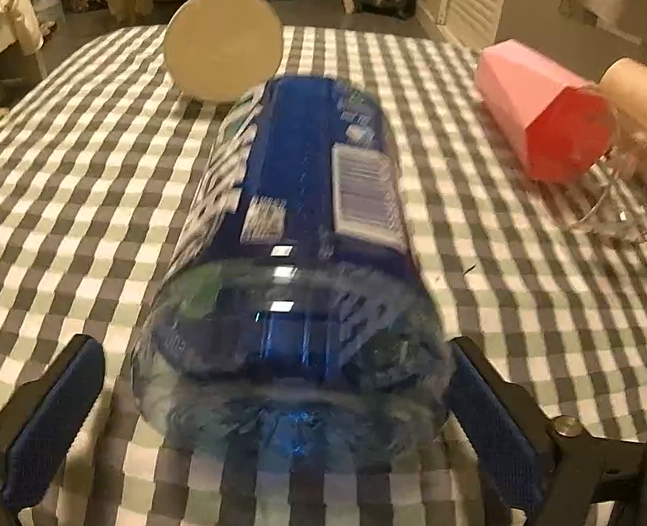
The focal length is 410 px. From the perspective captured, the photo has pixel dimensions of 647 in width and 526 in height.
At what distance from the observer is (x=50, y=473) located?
0.219 ft

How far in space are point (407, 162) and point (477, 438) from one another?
15.5 centimetres

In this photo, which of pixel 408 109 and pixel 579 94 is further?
pixel 408 109

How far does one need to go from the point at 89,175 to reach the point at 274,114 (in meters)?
0.125

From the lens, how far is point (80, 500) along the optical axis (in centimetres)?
9.0

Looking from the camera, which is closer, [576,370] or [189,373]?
[189,373]

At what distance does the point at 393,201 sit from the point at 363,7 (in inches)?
96.79

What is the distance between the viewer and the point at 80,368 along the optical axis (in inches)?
3.44

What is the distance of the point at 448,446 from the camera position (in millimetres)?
117

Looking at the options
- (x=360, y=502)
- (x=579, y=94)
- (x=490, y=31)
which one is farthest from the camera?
(x=490, y=31)

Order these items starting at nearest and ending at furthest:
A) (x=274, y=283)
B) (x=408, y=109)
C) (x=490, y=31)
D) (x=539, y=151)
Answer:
(x=274, y=283), (x=539, y=151), (x=408, y=109), (x=490, y=31)

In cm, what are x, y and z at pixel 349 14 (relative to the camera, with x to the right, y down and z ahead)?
(18.1, -137.2, 201.5)

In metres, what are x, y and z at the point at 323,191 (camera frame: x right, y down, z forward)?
(0.000, -0.015, 0.087)

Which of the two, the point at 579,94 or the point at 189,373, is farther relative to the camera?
the point at 579,94

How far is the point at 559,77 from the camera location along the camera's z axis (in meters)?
0.188

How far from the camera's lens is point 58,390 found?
76 millimetres

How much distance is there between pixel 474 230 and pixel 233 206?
13.4cm

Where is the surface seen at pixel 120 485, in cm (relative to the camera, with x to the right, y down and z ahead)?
(-5.5, 6.6, 9.6)

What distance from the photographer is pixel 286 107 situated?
0.111 meters

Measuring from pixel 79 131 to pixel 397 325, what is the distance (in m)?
0.220

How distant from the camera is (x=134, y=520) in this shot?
3.55 inches

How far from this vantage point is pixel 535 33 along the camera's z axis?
3.435ft
